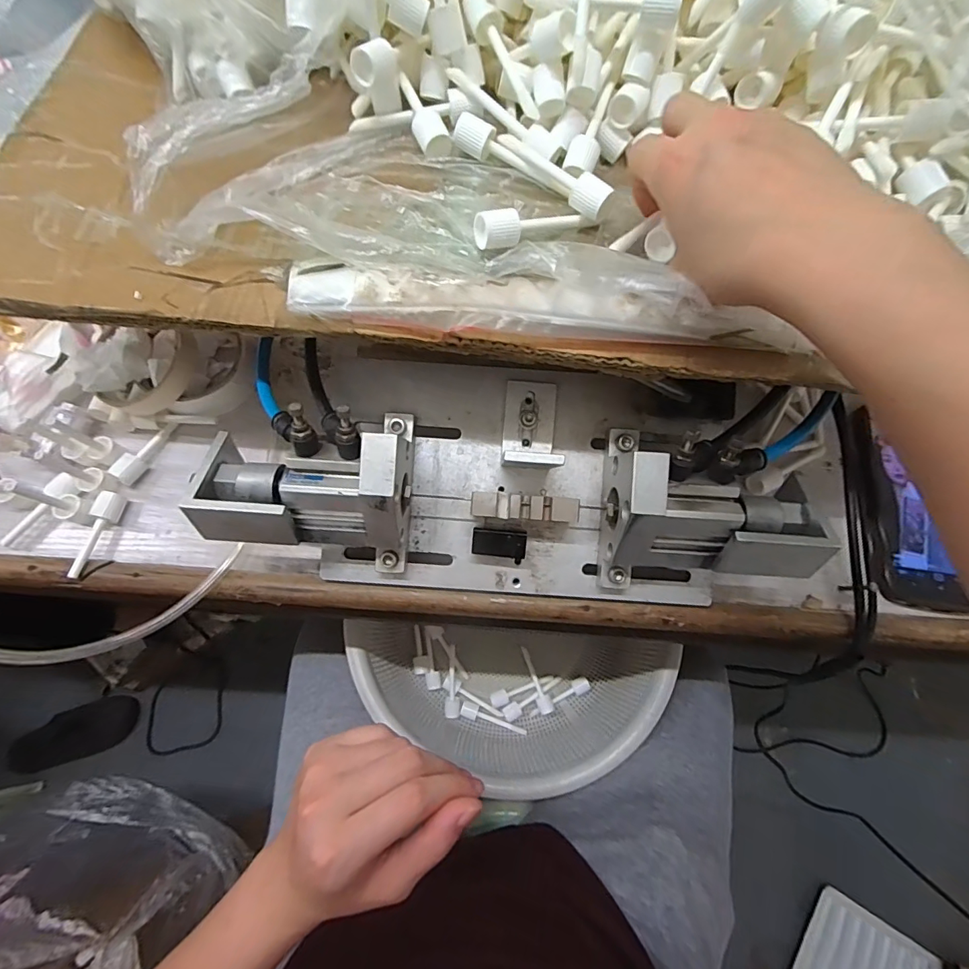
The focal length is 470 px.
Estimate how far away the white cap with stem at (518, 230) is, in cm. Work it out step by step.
Edge pixels: (472, 232), (590, 221)
Real span ≈ 6.6 cm
Span in the image = sqrt((590 - 472)^2 + (232 - 221)^2) = 119 px
Depth = focal length * real span / span in the image = 470 * 6.6 / 119 = 26.1 cm
